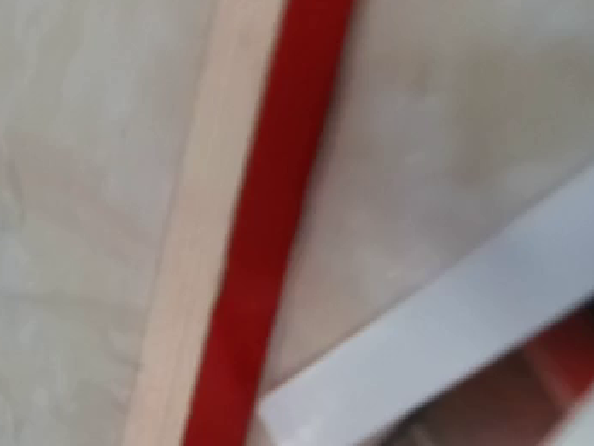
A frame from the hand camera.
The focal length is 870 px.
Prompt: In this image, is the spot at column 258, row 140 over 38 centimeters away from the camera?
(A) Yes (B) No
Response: (B)

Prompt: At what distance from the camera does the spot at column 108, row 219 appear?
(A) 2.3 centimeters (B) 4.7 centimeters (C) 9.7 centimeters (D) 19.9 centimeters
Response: (D)

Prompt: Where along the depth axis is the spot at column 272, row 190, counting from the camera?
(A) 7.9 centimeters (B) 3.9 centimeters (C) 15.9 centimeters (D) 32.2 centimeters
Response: (C)

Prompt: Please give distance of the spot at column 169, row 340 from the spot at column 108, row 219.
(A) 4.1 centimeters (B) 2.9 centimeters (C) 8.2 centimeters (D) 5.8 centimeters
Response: (A)

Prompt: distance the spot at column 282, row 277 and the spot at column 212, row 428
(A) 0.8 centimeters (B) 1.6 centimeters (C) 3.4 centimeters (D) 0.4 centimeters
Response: (C)

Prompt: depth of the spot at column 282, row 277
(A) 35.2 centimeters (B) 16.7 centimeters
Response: (B)

